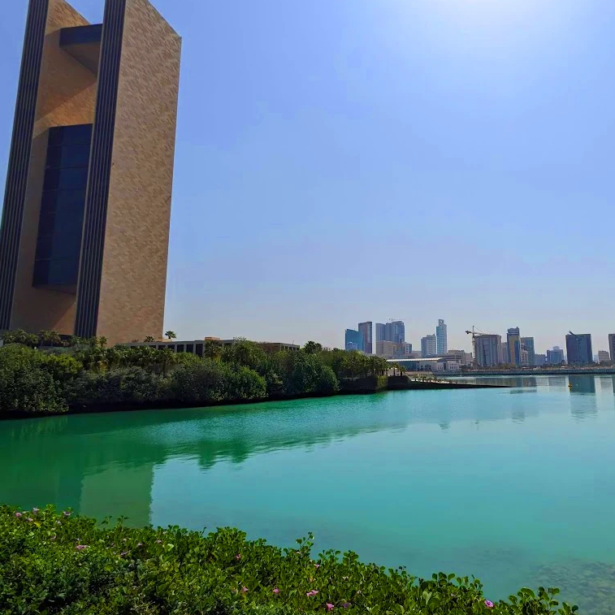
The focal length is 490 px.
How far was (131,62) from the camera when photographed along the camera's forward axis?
240ft

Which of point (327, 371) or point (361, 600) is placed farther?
point (327, 371)

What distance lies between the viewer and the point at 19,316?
224 ft

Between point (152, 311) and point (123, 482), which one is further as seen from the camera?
point (152, 311)

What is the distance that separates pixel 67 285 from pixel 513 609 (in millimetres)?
77608

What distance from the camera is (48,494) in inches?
565

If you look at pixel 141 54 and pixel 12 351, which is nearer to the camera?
pixel 12 351

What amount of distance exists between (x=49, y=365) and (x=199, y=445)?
20.7m

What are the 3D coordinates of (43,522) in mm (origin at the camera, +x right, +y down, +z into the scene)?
(-3463, 2824, 6420)

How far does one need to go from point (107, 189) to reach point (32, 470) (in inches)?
2282

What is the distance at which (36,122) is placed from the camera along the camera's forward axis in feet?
237

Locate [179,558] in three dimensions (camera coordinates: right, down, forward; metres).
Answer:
(-1.43, 2.79, 5.45)

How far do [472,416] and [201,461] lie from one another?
2564cm

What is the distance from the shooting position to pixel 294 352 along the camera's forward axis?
61055mm

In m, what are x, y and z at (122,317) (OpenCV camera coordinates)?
(-27.06, 1.43, 70.97)

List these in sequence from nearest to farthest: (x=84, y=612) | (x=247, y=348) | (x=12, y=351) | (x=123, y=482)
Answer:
(x=84, y=612), (x=123, y=482), (x=12, y=351), (x=247, y=348)

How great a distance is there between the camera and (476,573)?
9171mm

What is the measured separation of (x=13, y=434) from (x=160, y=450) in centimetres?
1121

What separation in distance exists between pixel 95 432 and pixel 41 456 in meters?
7.90

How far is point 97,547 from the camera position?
16.5ft

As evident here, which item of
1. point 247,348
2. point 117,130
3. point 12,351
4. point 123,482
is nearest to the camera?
point 123,482

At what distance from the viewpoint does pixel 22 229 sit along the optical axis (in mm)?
69650

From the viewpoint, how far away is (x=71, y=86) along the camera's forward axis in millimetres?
78541
